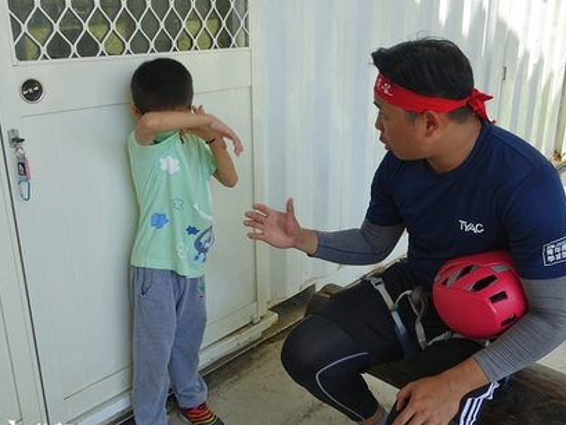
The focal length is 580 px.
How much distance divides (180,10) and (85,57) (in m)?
0.42

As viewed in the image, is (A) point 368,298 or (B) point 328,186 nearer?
(A) point 368,298

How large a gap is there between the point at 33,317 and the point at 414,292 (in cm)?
118

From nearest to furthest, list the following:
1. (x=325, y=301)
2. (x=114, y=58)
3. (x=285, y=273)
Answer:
1. (x=114, y=58)
2. (x=325, y=301)
3. (x=285, y=273)

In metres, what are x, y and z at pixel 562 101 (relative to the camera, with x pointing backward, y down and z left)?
(-5.38, -1.03, -2.61)

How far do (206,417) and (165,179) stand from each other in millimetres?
907

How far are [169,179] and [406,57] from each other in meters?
0.82

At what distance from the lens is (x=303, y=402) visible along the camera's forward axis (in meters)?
2.29

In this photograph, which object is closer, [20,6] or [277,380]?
[20,6]

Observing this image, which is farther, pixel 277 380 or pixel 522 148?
pixel 277 380

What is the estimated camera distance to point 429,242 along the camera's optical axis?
1749 mm

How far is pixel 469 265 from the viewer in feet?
5.10

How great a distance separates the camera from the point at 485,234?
1.58 m

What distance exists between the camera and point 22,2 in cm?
160

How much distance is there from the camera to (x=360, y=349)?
5.72ft

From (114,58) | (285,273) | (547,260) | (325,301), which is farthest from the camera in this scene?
(285,273)

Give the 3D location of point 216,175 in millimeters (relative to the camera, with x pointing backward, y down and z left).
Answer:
(-2018, -130, 231)

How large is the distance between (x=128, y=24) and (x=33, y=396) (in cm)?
124

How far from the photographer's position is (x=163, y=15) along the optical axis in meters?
1.95

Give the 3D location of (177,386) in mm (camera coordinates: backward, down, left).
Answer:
(-2143, 639, 385)

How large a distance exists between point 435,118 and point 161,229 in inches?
36.7

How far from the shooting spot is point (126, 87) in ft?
6.08

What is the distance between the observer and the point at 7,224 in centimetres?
169
